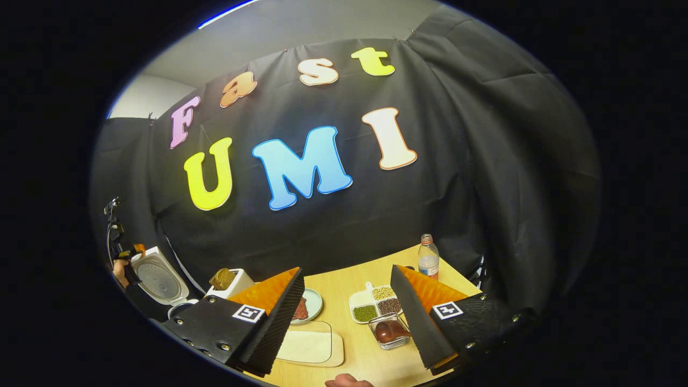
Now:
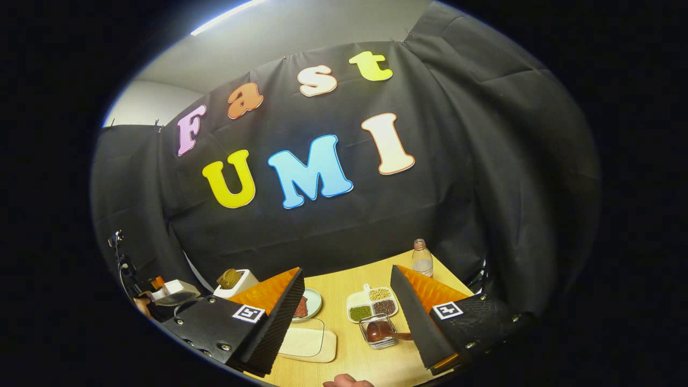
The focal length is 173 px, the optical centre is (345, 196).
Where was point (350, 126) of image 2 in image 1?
[350, 119]
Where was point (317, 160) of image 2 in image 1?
[314, 152]
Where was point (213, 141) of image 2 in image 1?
[201, 131]
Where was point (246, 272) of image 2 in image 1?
[240, 271]
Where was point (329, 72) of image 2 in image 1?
[330, 65]
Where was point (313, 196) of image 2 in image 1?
[307, 193]
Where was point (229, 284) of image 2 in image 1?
[222, 285]
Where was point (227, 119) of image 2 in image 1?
[219, 109]
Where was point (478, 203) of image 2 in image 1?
[477, 201]
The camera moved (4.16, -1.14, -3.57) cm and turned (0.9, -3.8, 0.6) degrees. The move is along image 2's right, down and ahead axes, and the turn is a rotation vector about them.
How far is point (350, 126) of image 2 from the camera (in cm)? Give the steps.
In image 1: (350, 119)
Lens distortion: too large to triangulate
Estimated depth ≈ 70.7 cm
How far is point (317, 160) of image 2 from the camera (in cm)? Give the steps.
In image 1: (314, 152)
Lens distortion: too large to triangulate
Estimated depth ≈ 71.6 cm
